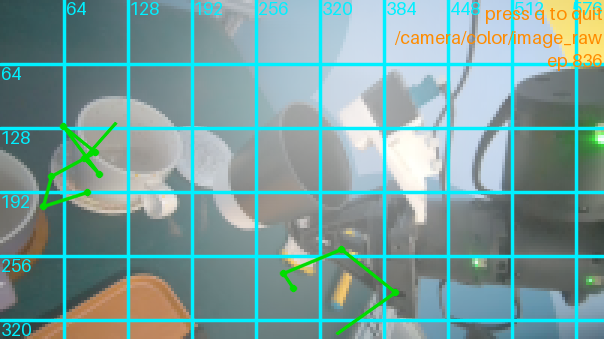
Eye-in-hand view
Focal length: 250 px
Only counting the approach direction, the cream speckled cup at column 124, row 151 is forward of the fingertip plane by 10.2 inches.
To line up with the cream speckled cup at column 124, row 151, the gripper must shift left.
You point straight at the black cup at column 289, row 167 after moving 1.2 inches to the left and 0.9 inches up.
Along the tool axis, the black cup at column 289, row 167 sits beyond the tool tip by 3.9 inches.
